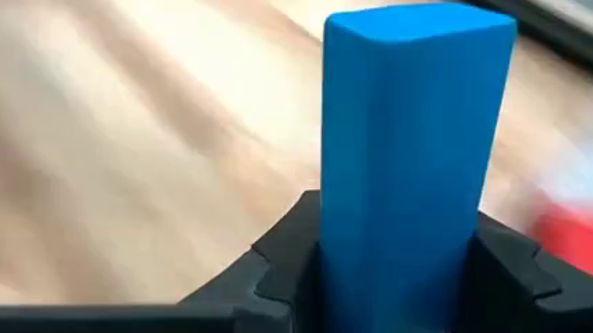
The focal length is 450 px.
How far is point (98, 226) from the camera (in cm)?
32.2
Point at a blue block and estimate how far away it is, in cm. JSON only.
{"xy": [416, 63], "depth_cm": 5.7}
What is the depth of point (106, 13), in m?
0.42
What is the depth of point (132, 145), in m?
0.35
